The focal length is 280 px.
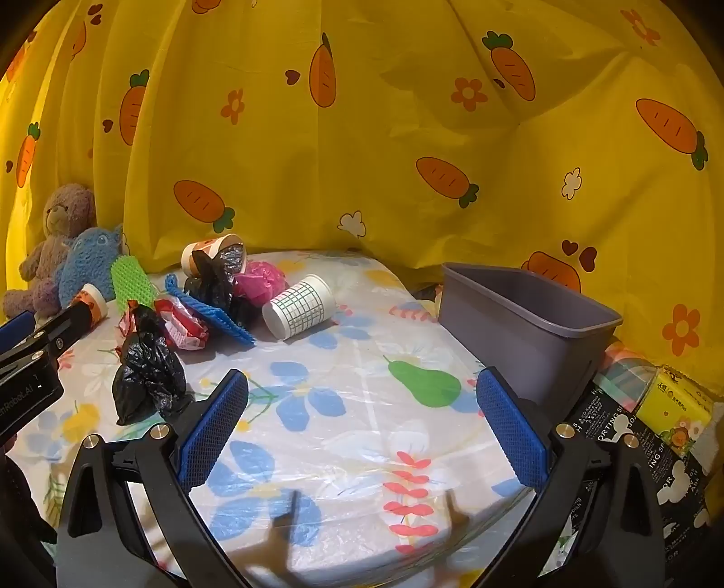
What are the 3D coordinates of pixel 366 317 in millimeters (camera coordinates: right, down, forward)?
(10, 30, 398)

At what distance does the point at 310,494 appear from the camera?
16.1cm

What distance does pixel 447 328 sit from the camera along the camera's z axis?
378 millimetres

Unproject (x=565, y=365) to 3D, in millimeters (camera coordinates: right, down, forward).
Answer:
(212, 71, 225)

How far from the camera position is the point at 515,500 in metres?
0.152

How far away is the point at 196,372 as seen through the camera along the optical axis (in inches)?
10.58

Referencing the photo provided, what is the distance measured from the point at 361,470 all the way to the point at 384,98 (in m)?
0.664

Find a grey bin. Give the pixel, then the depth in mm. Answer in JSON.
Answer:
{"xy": [521, 326], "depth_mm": 247}

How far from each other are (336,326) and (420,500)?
0.251 metres

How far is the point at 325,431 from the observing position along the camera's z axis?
0.218 m

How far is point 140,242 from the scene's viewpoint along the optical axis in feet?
1.448

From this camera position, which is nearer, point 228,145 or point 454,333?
point 454,333

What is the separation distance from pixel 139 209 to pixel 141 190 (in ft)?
0.130

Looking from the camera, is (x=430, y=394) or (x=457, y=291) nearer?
(x=430, y=394)

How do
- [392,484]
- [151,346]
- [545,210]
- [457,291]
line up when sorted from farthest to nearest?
[545,210], [457,291], [151,346], [392,484]

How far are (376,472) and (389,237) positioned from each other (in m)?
0.500

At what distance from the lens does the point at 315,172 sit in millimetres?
471

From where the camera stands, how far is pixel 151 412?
0.196 meters

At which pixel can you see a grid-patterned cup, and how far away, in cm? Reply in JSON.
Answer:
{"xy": [299, 308], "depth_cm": 33.1}
